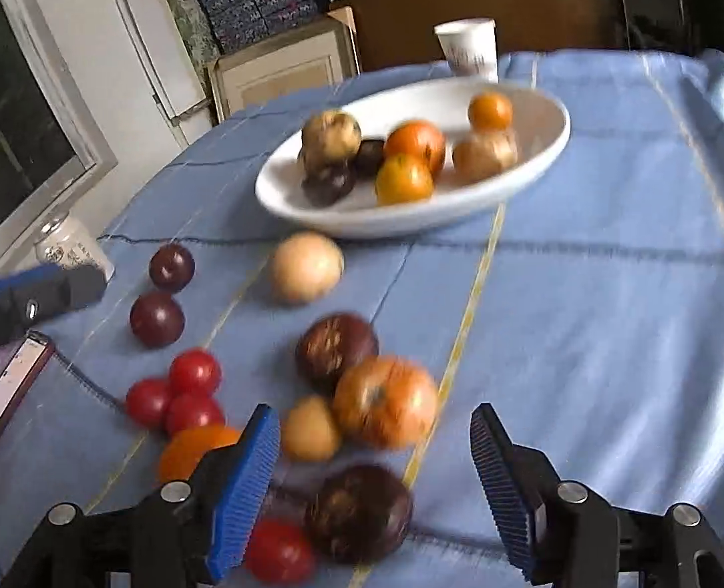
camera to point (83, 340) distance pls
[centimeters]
about 31.8 centimeters

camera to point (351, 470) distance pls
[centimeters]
about 14.2 centimeters

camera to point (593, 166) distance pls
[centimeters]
about 26.4 centimeters

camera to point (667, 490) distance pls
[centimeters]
about 10.8 centimeters

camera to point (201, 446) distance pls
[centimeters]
about 14.6 centimeters

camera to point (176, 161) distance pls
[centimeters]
about 59.2 centimeters

